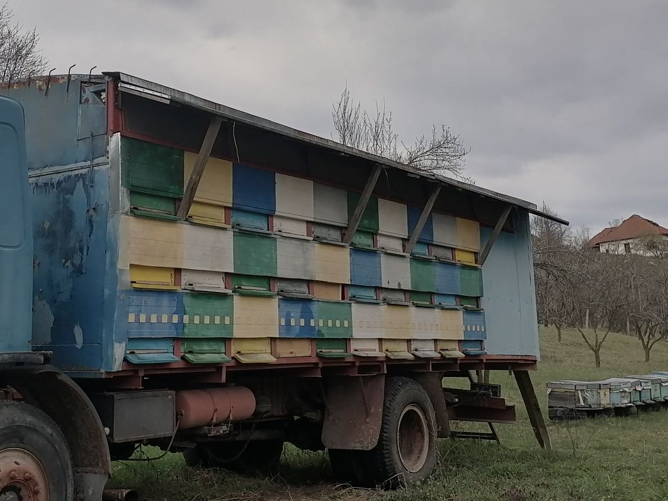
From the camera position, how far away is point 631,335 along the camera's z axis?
50.7 m

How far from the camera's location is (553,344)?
1512 inches

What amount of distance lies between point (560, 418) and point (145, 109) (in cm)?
1255

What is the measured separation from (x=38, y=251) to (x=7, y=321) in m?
1.07

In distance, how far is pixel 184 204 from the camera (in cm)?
626

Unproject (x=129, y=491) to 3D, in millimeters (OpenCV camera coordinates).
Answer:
(-1374, 1612, 5927)

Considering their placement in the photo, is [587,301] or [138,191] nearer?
[138,191]

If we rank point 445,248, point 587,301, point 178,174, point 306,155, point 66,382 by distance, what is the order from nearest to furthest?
point 66,382
point 178,174
point 306,155
point 445,248
point 587,301

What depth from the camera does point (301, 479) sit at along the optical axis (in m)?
9.50

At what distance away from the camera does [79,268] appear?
5743 millimetres

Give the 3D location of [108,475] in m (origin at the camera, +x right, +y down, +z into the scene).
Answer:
(-1.43, 1.42, 5.57)

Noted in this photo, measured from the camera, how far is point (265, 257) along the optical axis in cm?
716

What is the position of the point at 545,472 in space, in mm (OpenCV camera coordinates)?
(2183, 2296, 9639)

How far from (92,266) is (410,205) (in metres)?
4.45

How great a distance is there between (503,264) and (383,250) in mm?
2909

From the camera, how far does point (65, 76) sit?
596 cm

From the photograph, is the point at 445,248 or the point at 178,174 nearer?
the point at 178,174

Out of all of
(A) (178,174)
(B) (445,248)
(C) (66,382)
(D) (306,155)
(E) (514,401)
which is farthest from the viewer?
(E) (514,401)

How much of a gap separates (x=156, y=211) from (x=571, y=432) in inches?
397

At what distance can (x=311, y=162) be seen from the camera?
311 inches

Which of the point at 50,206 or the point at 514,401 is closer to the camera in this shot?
the point at 50,206

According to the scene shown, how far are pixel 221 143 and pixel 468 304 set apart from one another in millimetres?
4655

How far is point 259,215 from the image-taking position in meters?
7.22
